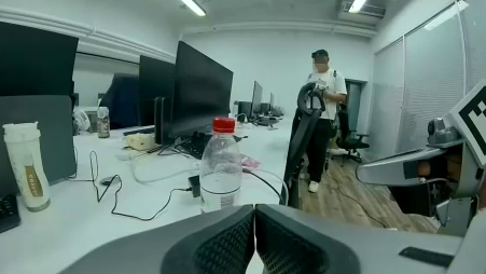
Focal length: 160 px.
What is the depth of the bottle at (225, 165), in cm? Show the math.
Real size ≈ 6.0 cm
Edges: (200, 165), (241, 165)
Size in pixels = 241 - 200 = 41 px
Depth = focal length * real size / size in pixels = 160 * 6.0 / 41 = 23.4 cm
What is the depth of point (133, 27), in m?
2.48
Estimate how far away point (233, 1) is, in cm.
313.9
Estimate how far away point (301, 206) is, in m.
1.57
